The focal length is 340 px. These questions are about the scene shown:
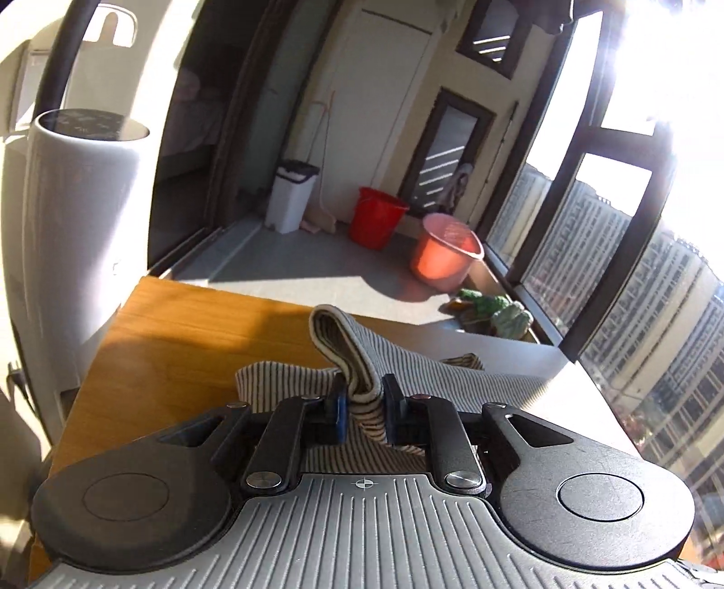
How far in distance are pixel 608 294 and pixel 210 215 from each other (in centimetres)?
177.2

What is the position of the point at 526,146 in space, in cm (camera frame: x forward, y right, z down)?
(204.1, 118.2, -111.9)

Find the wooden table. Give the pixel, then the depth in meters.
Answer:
(180, 335), 0.247 meters

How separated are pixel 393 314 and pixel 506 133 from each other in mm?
1662

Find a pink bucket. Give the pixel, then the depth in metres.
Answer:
(446, 258), 1.899 metres

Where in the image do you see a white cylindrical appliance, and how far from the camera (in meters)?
[76,226], 0.158 meters

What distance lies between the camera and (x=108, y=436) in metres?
0.15

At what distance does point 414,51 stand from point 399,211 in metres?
1.15

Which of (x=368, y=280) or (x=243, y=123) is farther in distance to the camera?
(x=368, y=280)

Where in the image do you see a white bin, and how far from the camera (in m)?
(292,196), 1.757 m

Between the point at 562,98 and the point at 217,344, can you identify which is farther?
the point at 562,98

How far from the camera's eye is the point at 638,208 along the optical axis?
3.188 ft

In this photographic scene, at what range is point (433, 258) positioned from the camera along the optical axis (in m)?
1.93

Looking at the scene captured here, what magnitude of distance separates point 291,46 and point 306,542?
226.4 centimetres

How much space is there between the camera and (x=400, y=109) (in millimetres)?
2023

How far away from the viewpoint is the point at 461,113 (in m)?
2.06

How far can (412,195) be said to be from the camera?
2352 millimetres

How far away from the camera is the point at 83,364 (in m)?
0.20

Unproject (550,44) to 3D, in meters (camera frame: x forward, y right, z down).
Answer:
(1.705, 1.432, -1.961)

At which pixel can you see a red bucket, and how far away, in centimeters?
(378, 224), 206.7 centimeters

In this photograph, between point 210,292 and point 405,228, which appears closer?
point 210,292

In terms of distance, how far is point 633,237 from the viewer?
100.5 cm
